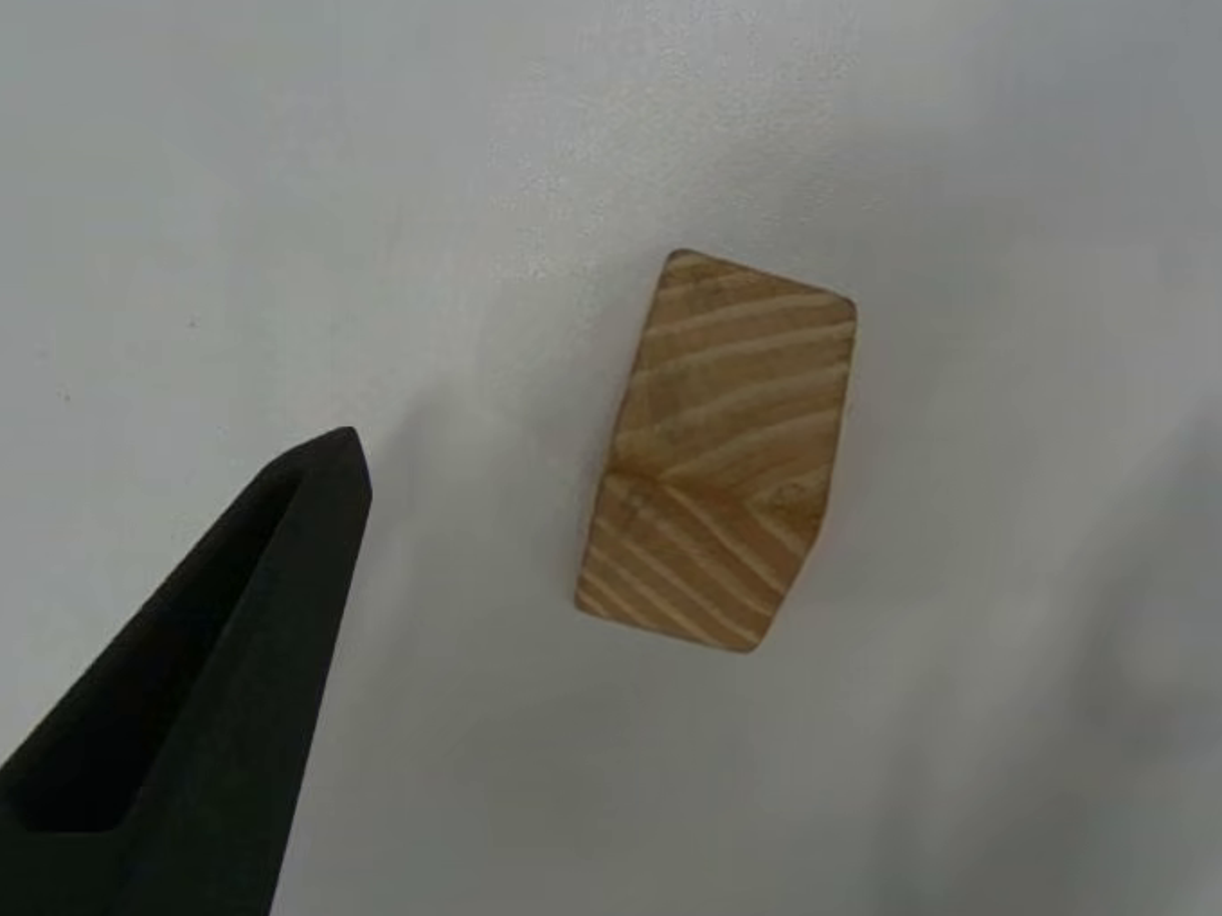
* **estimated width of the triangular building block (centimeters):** 2.5
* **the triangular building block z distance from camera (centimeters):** 12.9
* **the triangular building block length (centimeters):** 4.8
